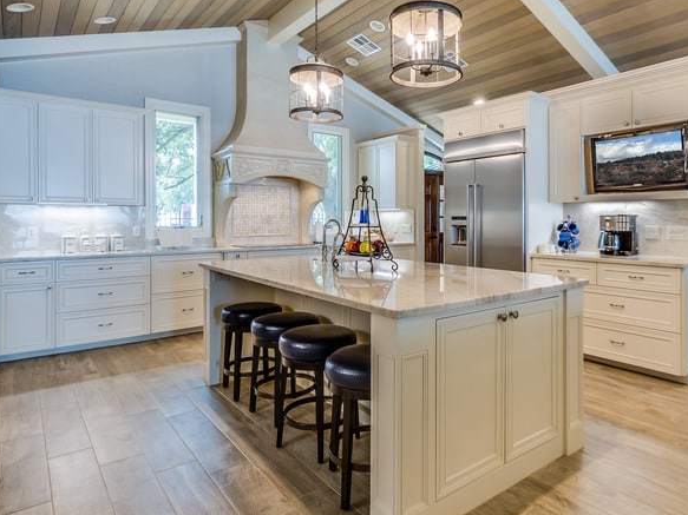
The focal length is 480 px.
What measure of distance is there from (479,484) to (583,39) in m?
4.02

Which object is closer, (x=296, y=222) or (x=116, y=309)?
(x=116, y=309)

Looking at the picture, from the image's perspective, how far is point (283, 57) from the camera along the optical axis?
19.4 feet

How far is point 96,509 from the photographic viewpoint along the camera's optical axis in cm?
224

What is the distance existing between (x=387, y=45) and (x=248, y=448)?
4.81 m

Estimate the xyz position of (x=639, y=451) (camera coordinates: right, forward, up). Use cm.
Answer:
(156, 241, -103)

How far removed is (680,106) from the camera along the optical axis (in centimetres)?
354

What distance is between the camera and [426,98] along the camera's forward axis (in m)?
6.72

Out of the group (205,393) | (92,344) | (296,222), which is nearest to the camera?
(205,393)

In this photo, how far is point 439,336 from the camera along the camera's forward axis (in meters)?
1.88

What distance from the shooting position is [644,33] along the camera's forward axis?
3.96 meters

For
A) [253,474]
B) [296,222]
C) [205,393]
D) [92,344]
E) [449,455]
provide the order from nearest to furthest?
[449,455]
[253,474]
[205,393]
[92,344]
[296,222]

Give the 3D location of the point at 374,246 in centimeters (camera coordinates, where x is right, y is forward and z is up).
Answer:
(20, 291, 7)

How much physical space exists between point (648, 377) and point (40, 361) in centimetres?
517

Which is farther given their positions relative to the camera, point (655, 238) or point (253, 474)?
point (655, 238)

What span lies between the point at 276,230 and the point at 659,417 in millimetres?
4580

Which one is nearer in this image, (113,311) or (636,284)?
(636,284)

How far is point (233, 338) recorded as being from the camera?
3.97 meters

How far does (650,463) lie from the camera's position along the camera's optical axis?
2.29 meters

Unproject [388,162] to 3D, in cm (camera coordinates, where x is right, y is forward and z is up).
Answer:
(66, 676, 137)

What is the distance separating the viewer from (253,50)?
5.75 metres

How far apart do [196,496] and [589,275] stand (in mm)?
3366

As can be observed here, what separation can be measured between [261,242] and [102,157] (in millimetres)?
1892
